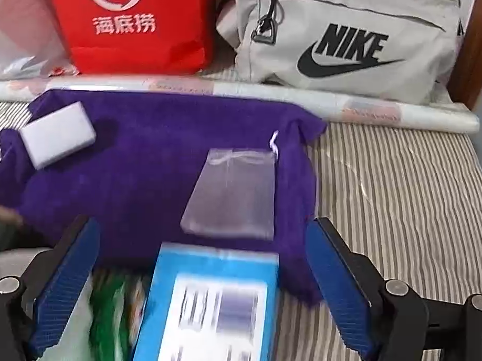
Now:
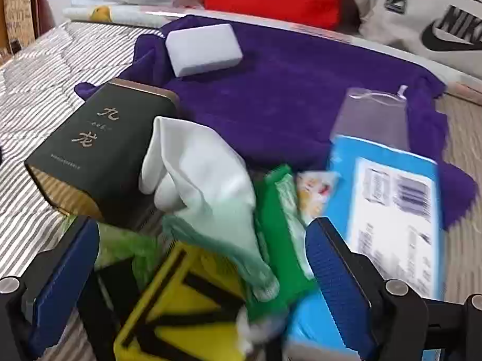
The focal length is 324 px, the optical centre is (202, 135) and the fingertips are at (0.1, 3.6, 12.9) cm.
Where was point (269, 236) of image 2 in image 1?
[104, 347]
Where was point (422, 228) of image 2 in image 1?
[245, 347]
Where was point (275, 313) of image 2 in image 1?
out of view
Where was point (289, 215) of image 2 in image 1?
[116, 333]
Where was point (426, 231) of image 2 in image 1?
[248, 349]
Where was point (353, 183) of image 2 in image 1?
[167, 306]
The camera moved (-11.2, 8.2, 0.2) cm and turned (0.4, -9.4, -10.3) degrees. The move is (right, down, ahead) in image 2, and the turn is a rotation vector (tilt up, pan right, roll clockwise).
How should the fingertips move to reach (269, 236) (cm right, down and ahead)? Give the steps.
In image 1: (104, 347)
Lens distortion: too large to triangulate
Estimated depth ≈ 20.2 cm
Right of the camera ≈ 4.3 cm
Down from the camera ≈ 6.6 cm
Offset = (right, down, depth) − fingertips = (4.3, 6.6, 20.2) − (0.1, 3.6, 12.9) = (4.2, 3.0, 7.3) cm
Between the fingers? no
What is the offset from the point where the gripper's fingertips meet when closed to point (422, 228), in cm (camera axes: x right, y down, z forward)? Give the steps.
In image 1: (245, 347)
Lens distortion: too large to triangulate
Estimated depth ≈ 16.5 cm
Right of the camera ≈ 14.0 cm
Down from the camera ≈ 5.9 cm
Offset = (right, down, depth) − fingertips = (14.0, 5.9, 16.5) − (0.1, 3.6, 12.9) = (13.9, 2.3, 3.6) cm
Between the fingers? no
